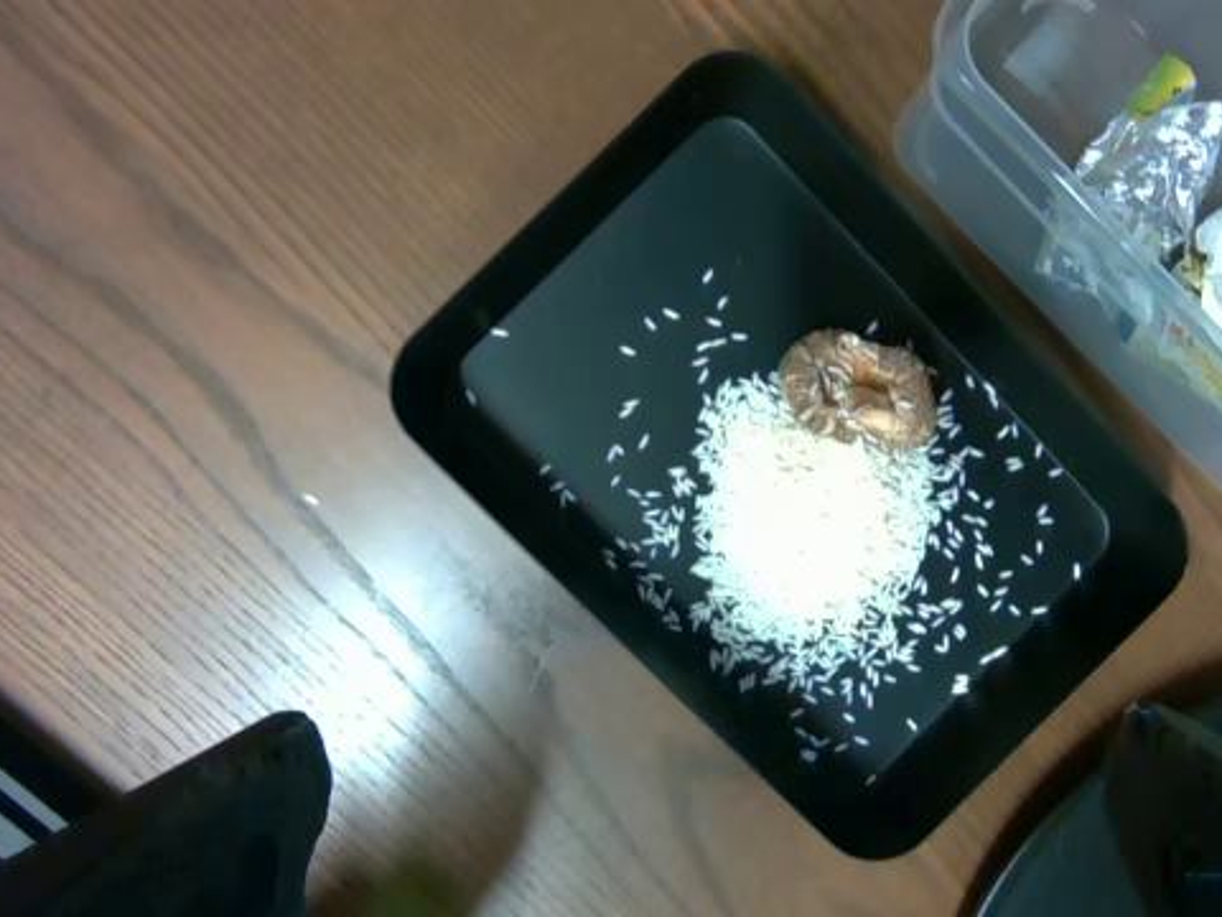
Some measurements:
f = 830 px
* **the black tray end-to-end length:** 11.0 in
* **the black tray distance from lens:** 13.1 in
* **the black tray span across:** 7.7 in
